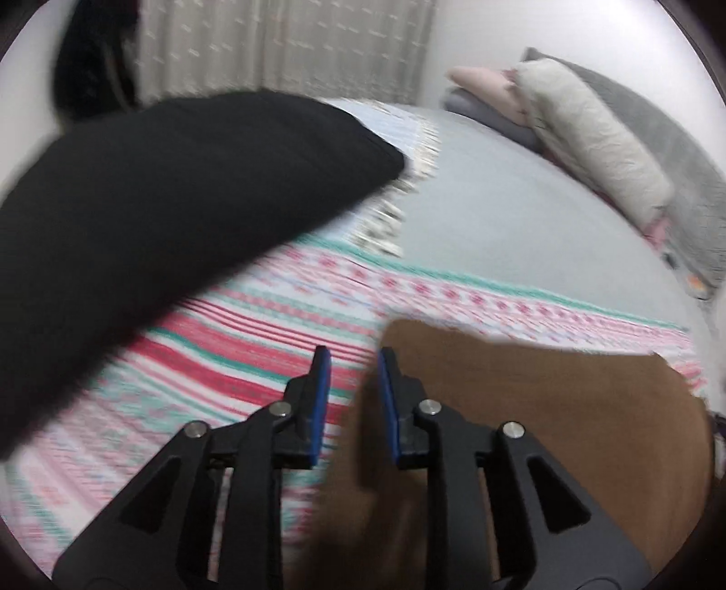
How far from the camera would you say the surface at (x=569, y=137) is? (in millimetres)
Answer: 739 millimetres
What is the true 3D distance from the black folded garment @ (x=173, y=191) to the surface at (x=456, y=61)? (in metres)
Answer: 2.486 metres
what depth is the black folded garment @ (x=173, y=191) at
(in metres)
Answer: 0.159 metres
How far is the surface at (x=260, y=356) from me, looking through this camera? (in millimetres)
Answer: 155 millimetres
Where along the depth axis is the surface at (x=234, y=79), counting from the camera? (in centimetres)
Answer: 133.0 centimetres
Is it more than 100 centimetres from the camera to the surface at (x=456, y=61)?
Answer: yes
